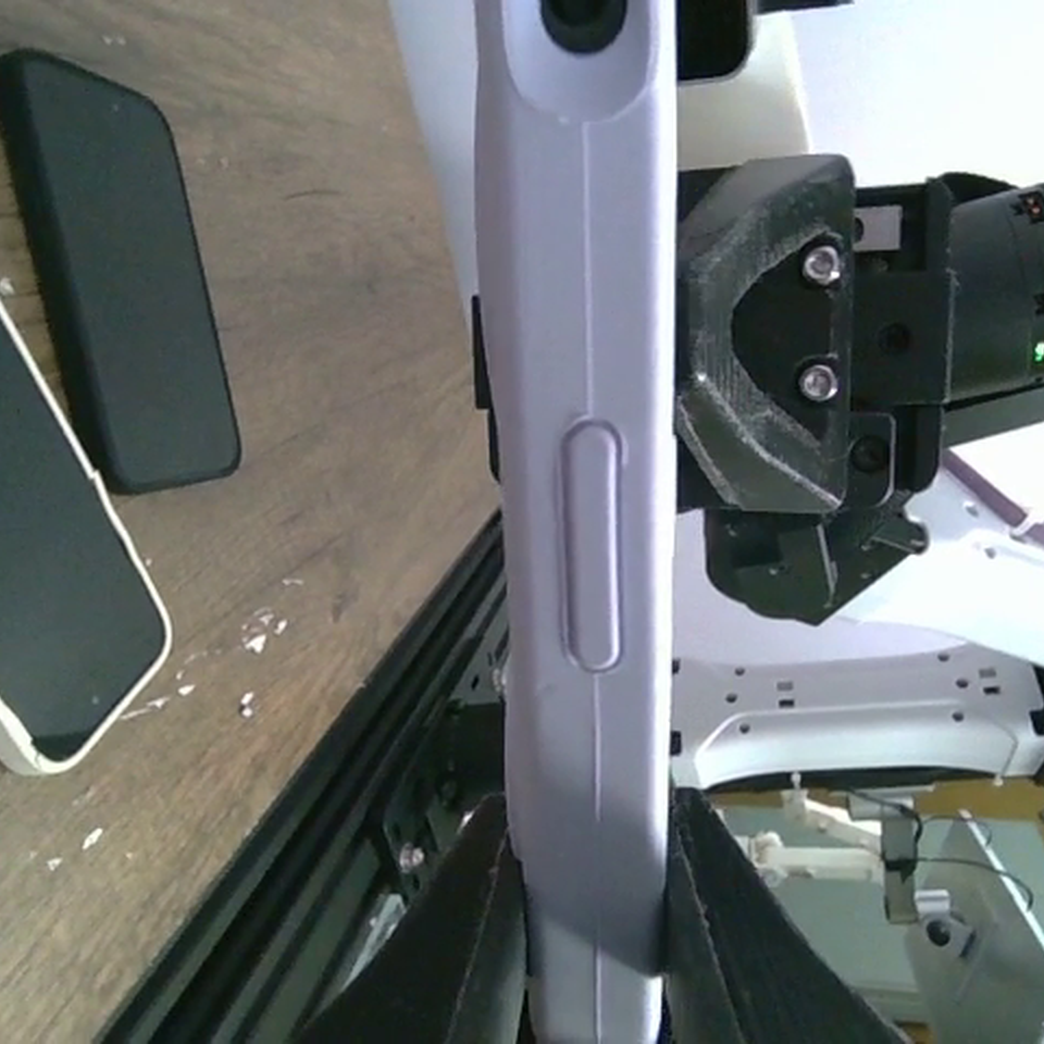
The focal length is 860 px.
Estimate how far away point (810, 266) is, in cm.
15.1
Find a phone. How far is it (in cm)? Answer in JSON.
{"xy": [90, 146], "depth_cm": 29.8}
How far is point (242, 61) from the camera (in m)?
0.420
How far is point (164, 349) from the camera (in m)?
0.325
